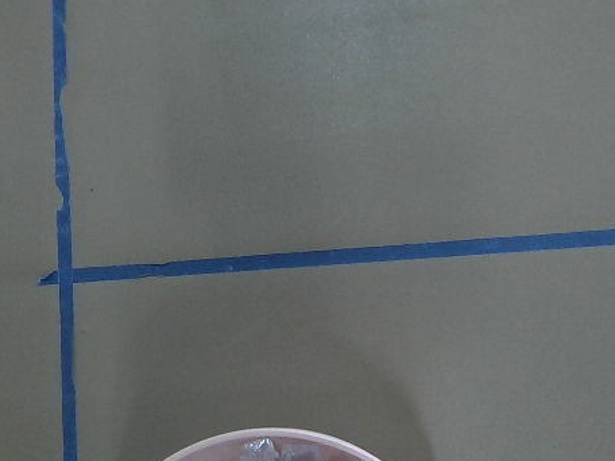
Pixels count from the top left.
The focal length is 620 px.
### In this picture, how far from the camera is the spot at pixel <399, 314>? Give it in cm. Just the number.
39.9

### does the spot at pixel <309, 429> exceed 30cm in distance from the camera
yes

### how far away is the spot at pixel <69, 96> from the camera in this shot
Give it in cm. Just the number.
43.6

